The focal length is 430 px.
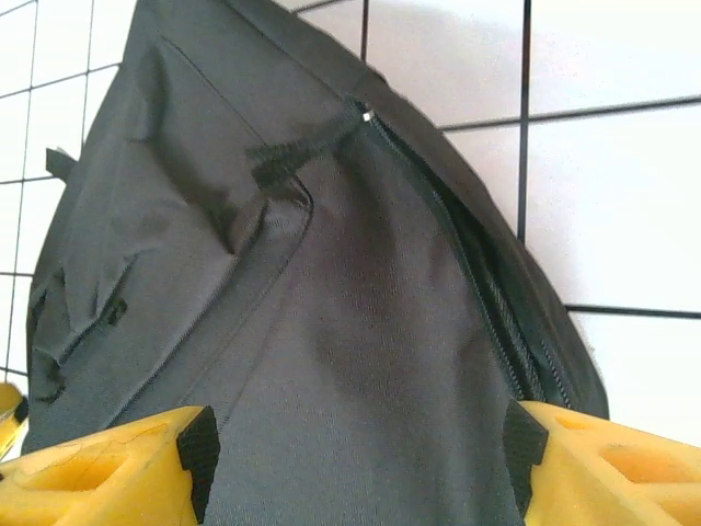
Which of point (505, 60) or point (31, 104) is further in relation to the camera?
point (31, 104)

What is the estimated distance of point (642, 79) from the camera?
8.25 inches

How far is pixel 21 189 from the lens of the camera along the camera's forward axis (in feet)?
1.506

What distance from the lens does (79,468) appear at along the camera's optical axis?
70 mm

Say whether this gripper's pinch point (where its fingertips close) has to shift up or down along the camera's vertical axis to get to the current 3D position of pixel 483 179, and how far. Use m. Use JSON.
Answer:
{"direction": "up", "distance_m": 0.084}

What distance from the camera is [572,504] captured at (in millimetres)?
66

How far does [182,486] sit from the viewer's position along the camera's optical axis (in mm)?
77

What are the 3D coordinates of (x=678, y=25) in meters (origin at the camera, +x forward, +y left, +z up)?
(0.205, -0.157, 0.115)

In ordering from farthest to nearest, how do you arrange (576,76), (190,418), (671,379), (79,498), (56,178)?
(56,178)
(576,76)
(671,379)
(190,418)
(79,498)

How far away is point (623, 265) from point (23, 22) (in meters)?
0.626

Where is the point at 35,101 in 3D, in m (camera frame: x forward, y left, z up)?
(0.457, 0.336, 0.178)

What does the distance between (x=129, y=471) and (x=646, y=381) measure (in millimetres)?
222

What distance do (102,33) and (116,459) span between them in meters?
0.472

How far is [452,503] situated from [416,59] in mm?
252

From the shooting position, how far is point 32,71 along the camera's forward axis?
464 mm

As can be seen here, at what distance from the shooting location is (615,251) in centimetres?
20.4

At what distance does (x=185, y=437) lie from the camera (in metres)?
0.079

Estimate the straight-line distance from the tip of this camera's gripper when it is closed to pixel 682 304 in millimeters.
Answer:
179

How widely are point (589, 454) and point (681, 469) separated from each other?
0.040 ft

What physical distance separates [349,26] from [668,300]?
0.246 metres

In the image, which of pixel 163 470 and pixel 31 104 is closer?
pixel 163 470

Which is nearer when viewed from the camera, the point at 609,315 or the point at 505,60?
the point at 609,315

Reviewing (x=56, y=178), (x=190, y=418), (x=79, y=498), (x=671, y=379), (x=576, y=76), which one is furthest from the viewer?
(x=56, y=178)

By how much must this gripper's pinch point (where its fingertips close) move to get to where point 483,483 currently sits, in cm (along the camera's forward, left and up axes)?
(11.9, -6.4, -7.2)

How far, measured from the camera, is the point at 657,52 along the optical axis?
8.19 inches

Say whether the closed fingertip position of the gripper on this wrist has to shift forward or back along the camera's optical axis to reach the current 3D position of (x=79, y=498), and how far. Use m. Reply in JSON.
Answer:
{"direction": "back", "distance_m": 0.035}

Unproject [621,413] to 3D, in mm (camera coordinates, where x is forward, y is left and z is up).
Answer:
(205, -130, -70)
